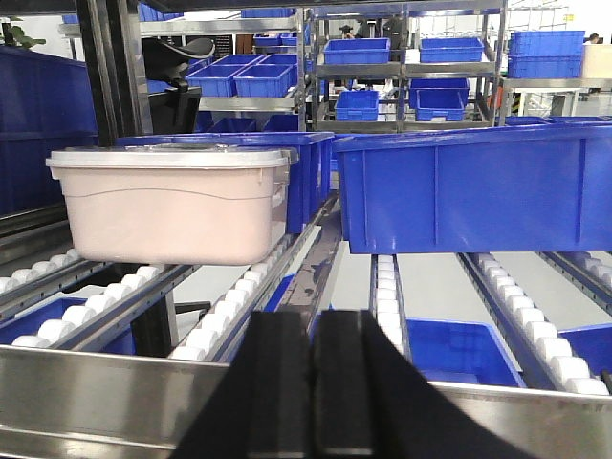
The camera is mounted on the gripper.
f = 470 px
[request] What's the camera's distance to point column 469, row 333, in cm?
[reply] Somewhere near 106.7 centimetres.
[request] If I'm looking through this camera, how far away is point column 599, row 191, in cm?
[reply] About 62.9 centimetres.
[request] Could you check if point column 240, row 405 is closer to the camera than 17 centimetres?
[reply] yep
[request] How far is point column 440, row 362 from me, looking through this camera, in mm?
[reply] The depth is 1192 millimetres.
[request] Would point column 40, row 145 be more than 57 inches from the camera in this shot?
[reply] nope
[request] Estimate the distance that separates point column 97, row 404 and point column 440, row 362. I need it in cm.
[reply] They're about 100.8 centimetres apart.
